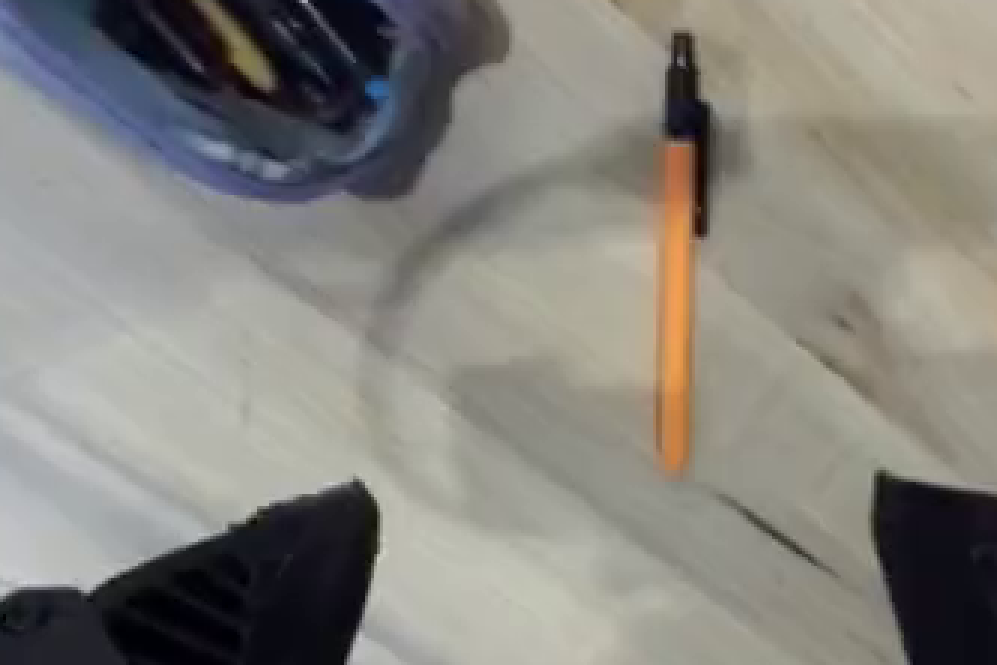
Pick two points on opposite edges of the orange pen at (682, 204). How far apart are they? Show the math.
True span ≈ 14.4 cm
Edge pixels: (670, 474), (691, 38)
Span in the image = sqrt((691 - 670)^2 + (474 - 38)^2) = 437 px
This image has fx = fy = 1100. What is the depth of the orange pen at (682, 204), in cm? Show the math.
Distance from the camera = focal length * true span / span in the image = 1100 * 14.4 / 437 = 36.2 cm
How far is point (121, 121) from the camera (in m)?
0.27
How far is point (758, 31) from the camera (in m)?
0.35
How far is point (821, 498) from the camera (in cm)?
39.3
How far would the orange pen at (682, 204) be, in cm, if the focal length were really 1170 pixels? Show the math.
Distance from the camera = focal length * true span / span in the image = 1170 * 14.4 / 437 = 38.6 cm
